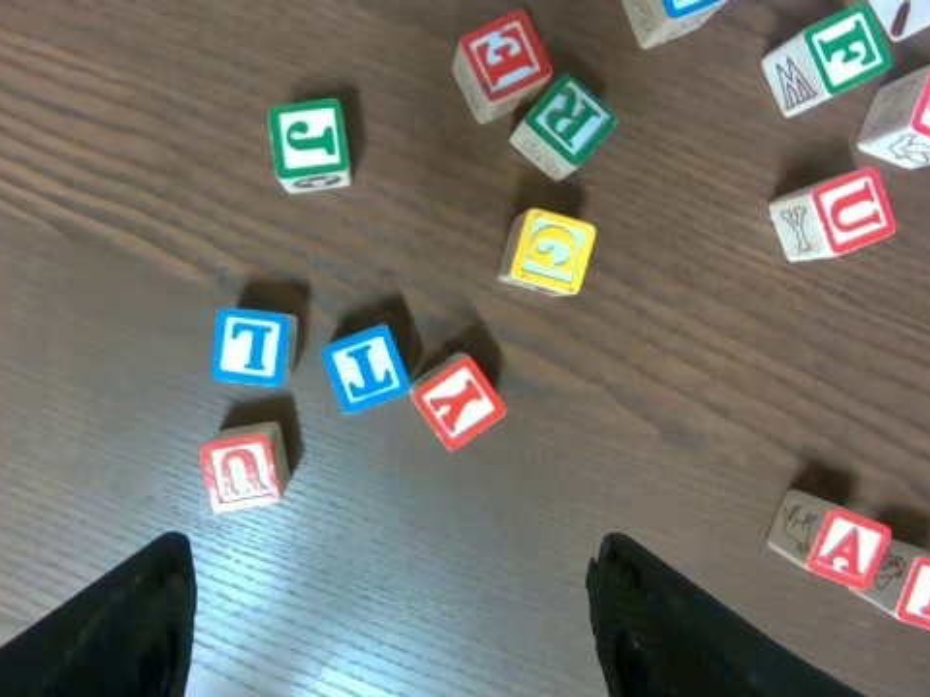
1. Please work out how wide the red-faced cube at pixel [243, 455] is. Round it.
approx. 3 cm
2. Could a parallel gripper set to 1.4 cm close around the yellow cube at pixel [545, 262]? (yes/no)
no
3. Find the distance between the red-faced cube at pixel [243, 455] and the camera. Round it.
approx. 27 cm
4. From where this photo was taken, how far away is the block at pixel [502, 66]? Round it.
approx. 26 cm
